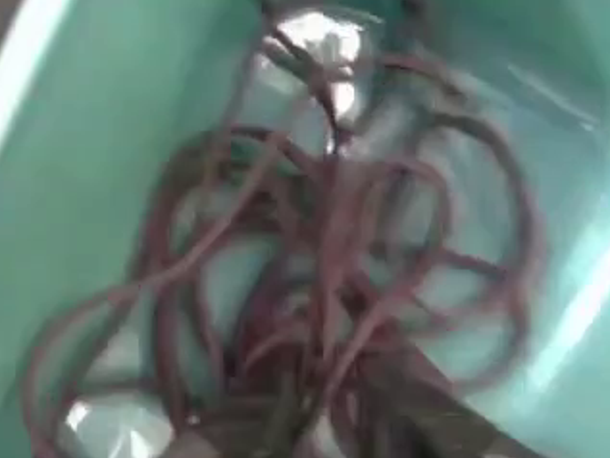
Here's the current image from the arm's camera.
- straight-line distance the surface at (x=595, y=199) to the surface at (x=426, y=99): 4.2 cm
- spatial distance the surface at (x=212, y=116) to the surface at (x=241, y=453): 6.8 cm
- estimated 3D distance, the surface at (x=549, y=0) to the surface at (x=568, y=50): 1.0 cm
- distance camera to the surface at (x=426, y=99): 12.6 cm
